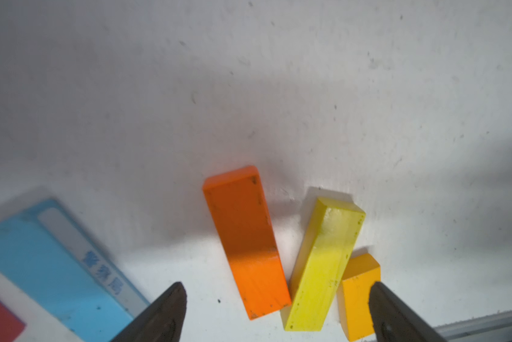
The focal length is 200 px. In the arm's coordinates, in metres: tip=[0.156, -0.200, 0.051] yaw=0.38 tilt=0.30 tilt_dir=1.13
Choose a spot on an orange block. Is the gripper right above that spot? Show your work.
Orange block: at (243, 236)
Where the gripper would land: (258, 256)
Gap right in the picture ≈ -0.009 m
Gap up in the picture ≈ 0.013 m
Picture right, in the arm's axes = (cos(yaw), sin(yaw)) = (cos(0.38), sin(0.38)) = (0.929, 0.371)
Picture up, in the arm's axes = (-sin(yaw), cos(yaw)) = (-0.371, 0.929)
Move = gap right × picture right + gap up × picture up = -0.009 × (0.929, 0.371) + 0.013 × (-0.371, 0.929) = (-0.013, 0.009) m
New position = tip + move = (0.156, -0.200) + (-0.013, 0.009) = (0.143, -0.191) m
Length of the move = √((-0.013)² + 0.009²) = 0.016 m
Lined up (within 0.02 m)? 0.016 < 0.02, so yes
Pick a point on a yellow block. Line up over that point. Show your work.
Yellow block: at (325, 261)
Where the gripper would land: (258, 256)
Gap right in the picture ≈ 0.044 m
Gap up in the picture ≈ -0.013 m
Picture right, in the arm's axes = (cos(yaw), sin(yaw)) = (cos(0.38), sin(0.38)) = (0.929, 0.371)
Picture up, in the arm's axes = (-sin(yaw), cos(yaw)) = (-0.371, 0.929)
Move = gap right × picture right + gap up × picture up = 0.044 × (0.929, 0.371) + (-0.013) × (-0.371, 0.929) = (0.046, 0.004) m
New position = tip + move = (0.156, -0.200) + (0.046, 0.004) = (0.202, -0.196) m
Length of the move = √(0.046² + 0.004²) = 0.046 m
Lined up before moving (within 0.02 m)? 0.046 ≥ 0.02, so no
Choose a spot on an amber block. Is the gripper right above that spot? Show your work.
Amber block: at (358, 293)
Where the gripper would land: (258, 256)
Gap right in the picture ≈ 0.071 m
Gap up in the picture ≈ -0.042 m
Picture right, in the arm's axes = (cos(yaw), sin(yaw)) = (cos(0.38), sin(0.38)) = (0.929, 0.371)
Picture up, in the arm's axes = (-sin(yaw), cos(yaw)) = (-0.371, 0.929)
Move = gap right × picture right + gap up × picture up = 0.071 × (0.929, 0.371) + (-0.042) × (-0.371, 0.929) = (0.082, -0.013) m
New position = tip + move = (0.156, -0.200) + (0.082, -0.013) = (0.238, -0.213) m
Length of the move = √(0.082² + (-0.013)²) = 0.083 m
Lined up (within 0.02 m)? 0.083 ≥ 0.02, so no
